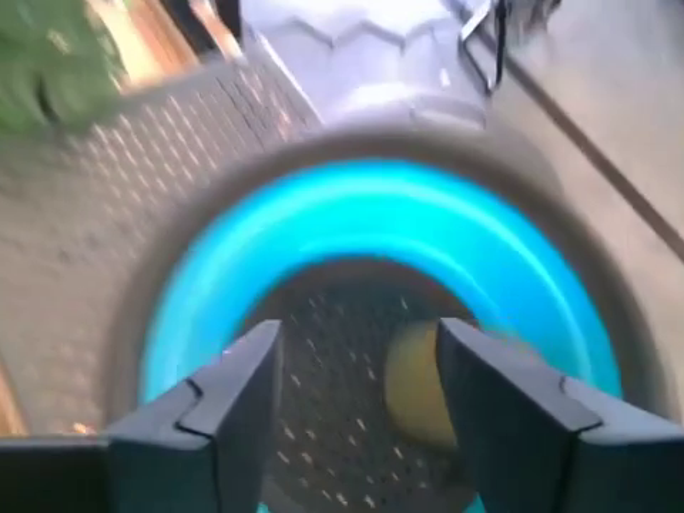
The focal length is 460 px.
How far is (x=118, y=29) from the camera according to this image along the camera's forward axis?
45.8 cm

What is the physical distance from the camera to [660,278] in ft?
4.816

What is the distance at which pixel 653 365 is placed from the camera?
0.172m

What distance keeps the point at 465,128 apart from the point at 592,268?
0.255ft

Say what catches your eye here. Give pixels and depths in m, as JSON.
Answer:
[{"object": "blue bowl", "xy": [287, 242], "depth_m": 0.213}]

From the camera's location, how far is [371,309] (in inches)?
9.51

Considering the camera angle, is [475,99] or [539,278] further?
[475,99]

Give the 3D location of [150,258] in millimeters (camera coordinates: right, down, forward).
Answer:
(-68, 1, 159)

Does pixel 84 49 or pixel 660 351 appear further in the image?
pixel 84 49

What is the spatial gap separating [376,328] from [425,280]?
1.45 inches

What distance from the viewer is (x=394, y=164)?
0.204 metres

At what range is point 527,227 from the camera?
0.204 meters

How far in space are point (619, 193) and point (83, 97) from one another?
170.8 centimetres

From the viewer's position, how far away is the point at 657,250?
4.952 feet

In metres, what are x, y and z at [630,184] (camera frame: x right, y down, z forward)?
(0.983, -0.246, 1.600)

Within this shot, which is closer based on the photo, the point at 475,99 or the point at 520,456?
the point at 520,456

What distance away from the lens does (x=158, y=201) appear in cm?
25.3

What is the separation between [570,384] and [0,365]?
24.2cm
